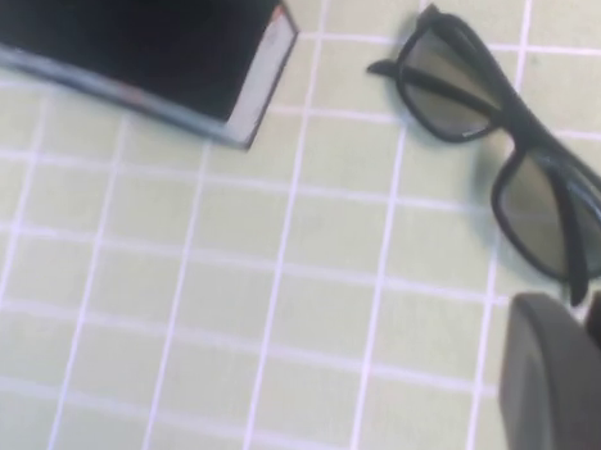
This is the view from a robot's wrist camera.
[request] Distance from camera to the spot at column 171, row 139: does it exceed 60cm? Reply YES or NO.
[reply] NO
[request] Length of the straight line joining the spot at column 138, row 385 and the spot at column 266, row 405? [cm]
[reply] 6.7cm
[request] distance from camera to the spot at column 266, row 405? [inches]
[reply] 14.6in
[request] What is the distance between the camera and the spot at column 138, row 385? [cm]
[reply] 38.8cm
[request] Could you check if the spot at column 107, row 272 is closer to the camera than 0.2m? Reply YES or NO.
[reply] NO
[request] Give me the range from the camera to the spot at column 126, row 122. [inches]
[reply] 16.2in
